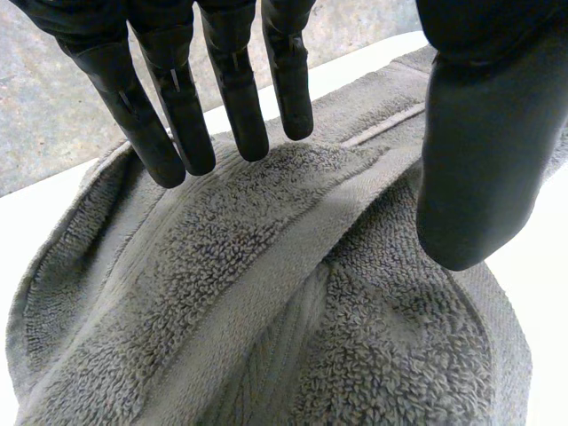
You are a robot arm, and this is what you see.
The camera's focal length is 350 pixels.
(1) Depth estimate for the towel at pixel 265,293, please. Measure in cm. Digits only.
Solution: 10
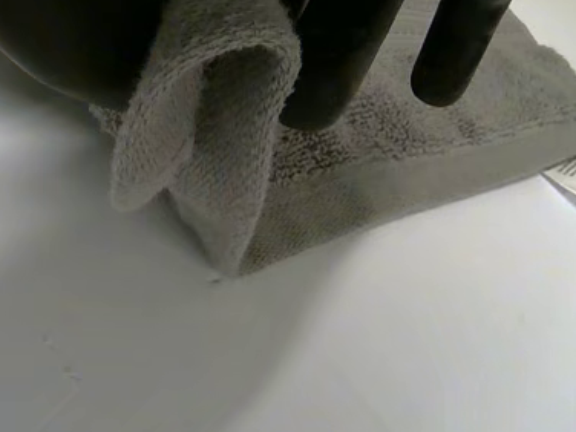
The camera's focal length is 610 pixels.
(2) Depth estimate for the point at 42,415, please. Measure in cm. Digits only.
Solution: 12
